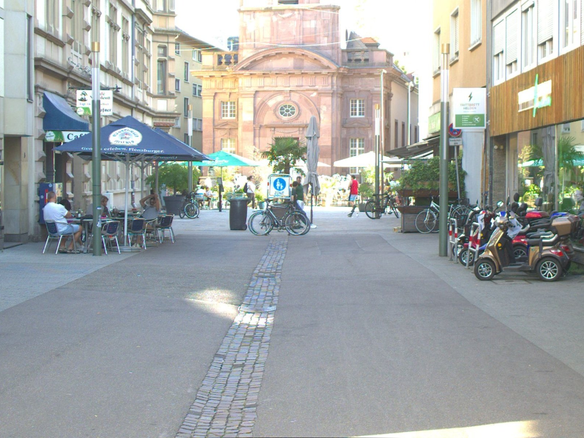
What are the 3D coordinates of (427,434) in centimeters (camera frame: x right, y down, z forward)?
(87, 136, 797)

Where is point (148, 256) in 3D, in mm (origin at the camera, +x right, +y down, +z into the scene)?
(-3003, 778, 26219)

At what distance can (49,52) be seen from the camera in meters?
31.5

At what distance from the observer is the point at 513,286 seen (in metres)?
19.0

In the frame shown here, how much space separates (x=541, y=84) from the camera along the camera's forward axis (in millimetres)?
25790

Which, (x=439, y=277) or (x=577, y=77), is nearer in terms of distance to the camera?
(x=439, y=277)

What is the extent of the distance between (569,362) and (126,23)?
35.2 m

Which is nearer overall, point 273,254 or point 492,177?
point 273,254

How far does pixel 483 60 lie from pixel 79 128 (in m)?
11.5

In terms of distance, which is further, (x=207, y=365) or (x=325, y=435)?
(x=207, y=365)

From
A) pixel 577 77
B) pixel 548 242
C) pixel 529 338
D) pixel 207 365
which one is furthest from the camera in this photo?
pixel 577 77

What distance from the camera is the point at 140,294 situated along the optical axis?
17528 millimetres

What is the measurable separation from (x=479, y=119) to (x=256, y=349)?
19771 millimetres

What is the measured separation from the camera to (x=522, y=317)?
1504 centimetres

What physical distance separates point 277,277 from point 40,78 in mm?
10357

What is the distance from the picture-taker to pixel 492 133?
36858mm

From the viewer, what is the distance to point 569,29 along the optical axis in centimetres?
2314

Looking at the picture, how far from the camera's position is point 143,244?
29.8 metres

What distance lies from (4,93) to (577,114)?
12.2m

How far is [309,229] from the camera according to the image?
3964 centimetres

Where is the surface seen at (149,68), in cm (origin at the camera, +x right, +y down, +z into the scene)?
(-576, -604, 5055)

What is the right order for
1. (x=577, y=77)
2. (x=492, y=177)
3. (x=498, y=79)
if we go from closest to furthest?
(x=577, y=77) → (x=498, y=79) → (x=492, y=177)

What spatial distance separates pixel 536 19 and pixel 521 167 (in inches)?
196
